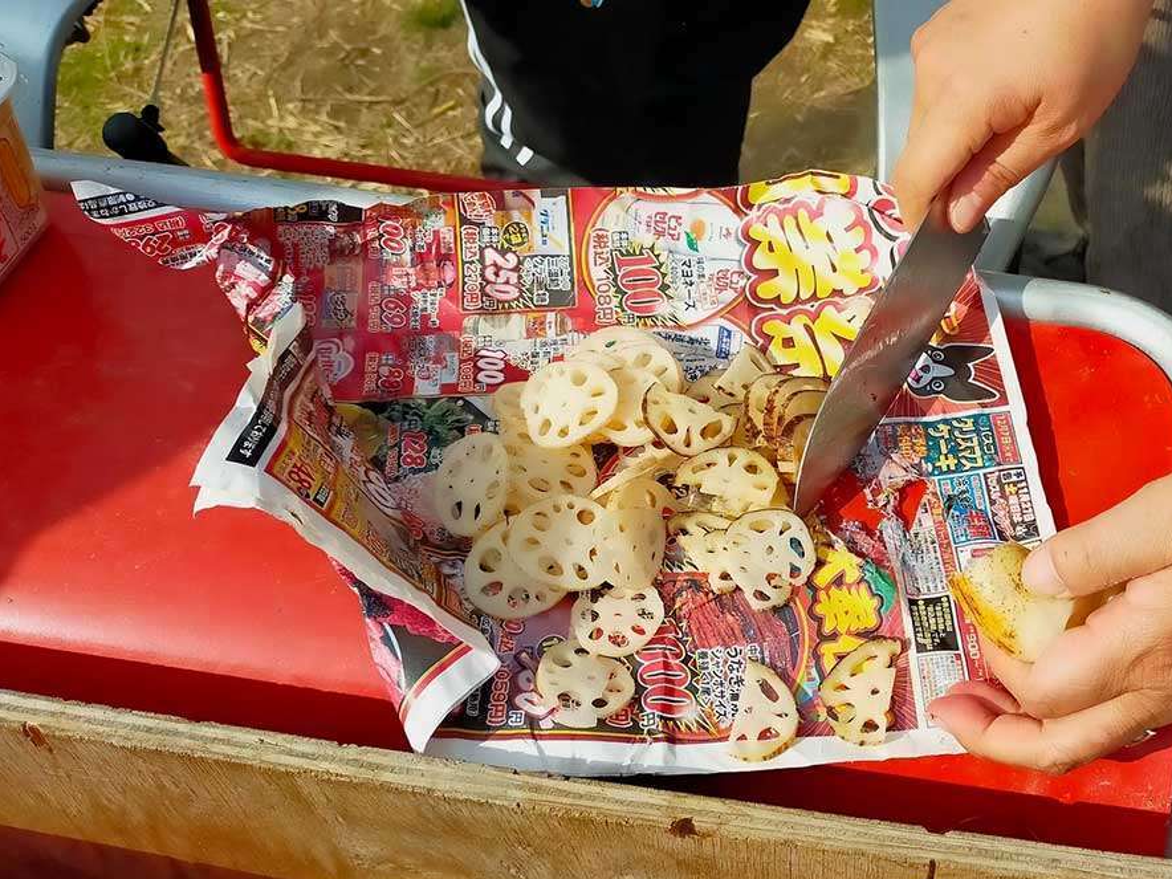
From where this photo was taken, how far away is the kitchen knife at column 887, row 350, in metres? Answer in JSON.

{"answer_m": 0.83}

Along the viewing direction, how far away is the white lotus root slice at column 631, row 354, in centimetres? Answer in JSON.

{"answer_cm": 89}

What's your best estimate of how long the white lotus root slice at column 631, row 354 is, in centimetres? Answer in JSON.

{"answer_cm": 5}

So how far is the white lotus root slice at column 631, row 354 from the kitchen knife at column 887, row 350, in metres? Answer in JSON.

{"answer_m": 0.13}

